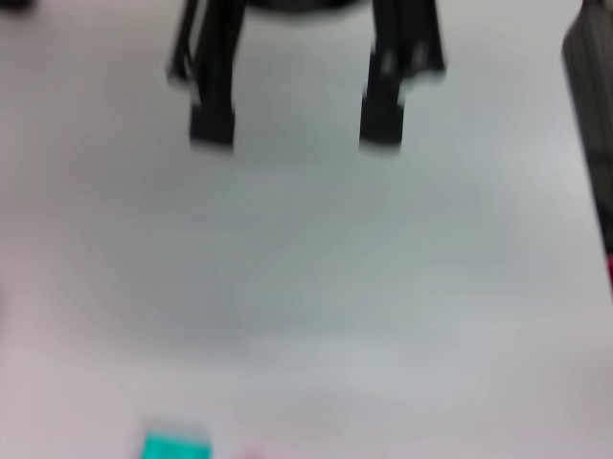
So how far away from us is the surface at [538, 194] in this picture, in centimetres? 33.5 cm from the camera.
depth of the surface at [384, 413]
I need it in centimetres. 28.8 cm from the camera.
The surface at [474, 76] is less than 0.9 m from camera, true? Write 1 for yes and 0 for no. 1
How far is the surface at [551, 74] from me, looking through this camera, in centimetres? Somewhere near 37.3 cm.
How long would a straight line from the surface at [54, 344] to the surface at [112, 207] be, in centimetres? Roughly 8.3 cm in a straight line.
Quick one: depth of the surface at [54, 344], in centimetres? 30.7 cm.
